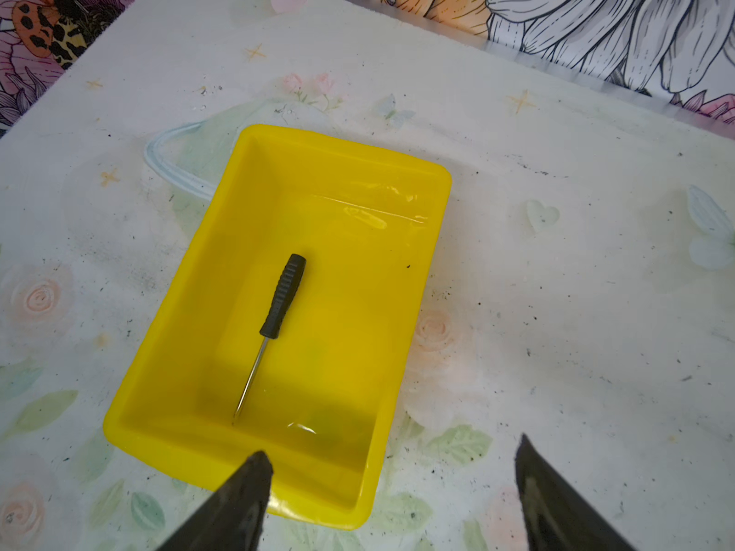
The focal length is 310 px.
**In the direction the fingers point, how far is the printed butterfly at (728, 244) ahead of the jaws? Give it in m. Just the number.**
0.220

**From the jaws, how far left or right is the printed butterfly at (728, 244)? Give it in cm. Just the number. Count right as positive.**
32.6

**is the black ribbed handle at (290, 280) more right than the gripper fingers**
No

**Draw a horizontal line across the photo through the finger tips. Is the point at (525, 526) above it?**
No

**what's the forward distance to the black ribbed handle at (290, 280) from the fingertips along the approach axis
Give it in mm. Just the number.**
187

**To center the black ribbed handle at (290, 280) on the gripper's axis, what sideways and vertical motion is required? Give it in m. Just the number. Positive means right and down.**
(-0.089, 0.029)

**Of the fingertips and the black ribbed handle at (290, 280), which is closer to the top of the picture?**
The black ribbed handle at (290, 280)

